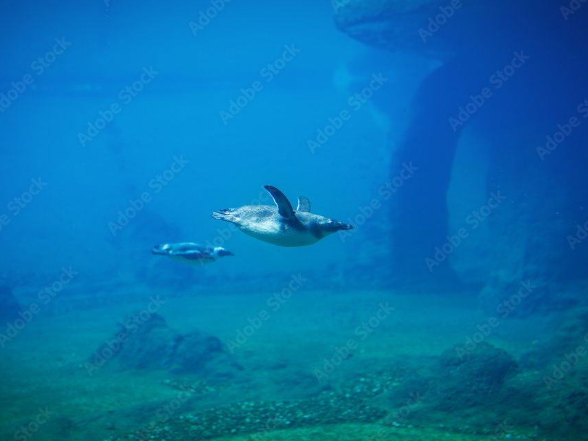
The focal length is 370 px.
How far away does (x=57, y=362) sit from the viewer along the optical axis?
30.4 feet

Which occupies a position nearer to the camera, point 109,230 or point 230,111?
point 109,230

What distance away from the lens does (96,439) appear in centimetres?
490

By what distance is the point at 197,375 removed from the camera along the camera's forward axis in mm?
8264

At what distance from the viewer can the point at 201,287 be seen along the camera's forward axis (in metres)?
23.1

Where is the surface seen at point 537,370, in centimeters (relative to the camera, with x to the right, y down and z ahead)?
(457, 283, 693)

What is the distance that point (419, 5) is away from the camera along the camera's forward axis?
15.8 m

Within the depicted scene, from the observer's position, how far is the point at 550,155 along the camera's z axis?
51.7ft

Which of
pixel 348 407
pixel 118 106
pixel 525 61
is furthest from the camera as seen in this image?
pixel 118 106

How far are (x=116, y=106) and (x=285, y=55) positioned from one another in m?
24.4

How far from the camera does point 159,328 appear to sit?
9929 millimetres

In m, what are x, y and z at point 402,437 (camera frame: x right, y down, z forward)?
(1.38, 2.75, 4.69)

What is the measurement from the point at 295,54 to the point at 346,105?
90.6 ft

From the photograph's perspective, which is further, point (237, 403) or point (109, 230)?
point (109, 230)

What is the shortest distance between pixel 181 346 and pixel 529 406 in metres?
7.20

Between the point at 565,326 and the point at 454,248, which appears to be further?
the point at 454,248

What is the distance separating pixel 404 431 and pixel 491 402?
152 centimetres

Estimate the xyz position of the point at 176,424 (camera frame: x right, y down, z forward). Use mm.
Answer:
(-1654, 2865, 5259)

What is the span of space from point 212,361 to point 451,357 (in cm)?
517

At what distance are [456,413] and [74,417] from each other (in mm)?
5725

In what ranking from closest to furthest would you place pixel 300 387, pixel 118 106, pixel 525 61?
pixel 300 387
pixel 525 61
pixel 118 106

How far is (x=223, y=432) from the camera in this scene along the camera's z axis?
16.3 feet

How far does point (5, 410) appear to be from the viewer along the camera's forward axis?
6.00 meters
